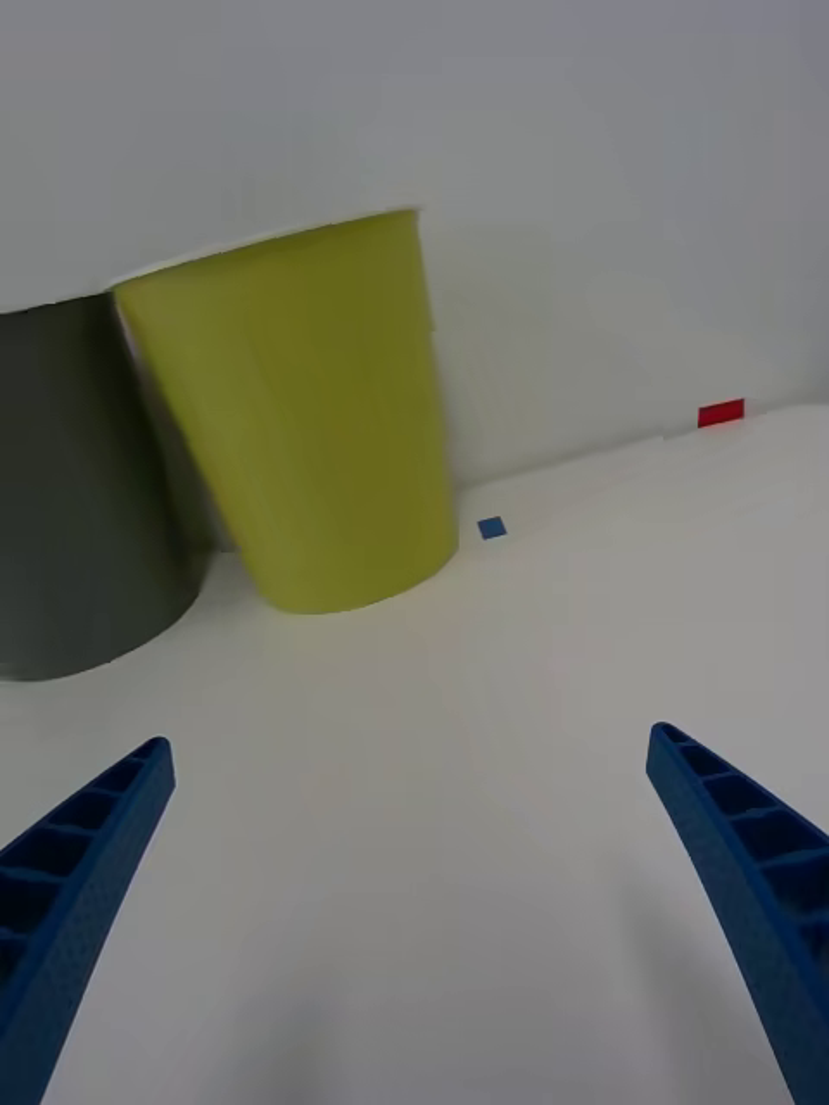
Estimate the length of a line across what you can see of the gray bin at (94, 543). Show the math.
Real span: about 24.1 cm
Opposite edges: (101, 297), (101, 663)
Apparent span = 663 - 297 = 366 px
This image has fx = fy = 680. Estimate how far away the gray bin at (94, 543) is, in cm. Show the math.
Depth = focal length * real span / apparent span = 680 * 24.1 / 366 = 44.8 cm
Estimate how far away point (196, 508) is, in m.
0.59
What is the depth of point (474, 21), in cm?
46.0
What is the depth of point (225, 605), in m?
0.51
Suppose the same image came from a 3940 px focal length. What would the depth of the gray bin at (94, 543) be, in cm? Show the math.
Depth = focal length * real span / apparent span = 3940 * 24.1 / 366 = 259.4 cm
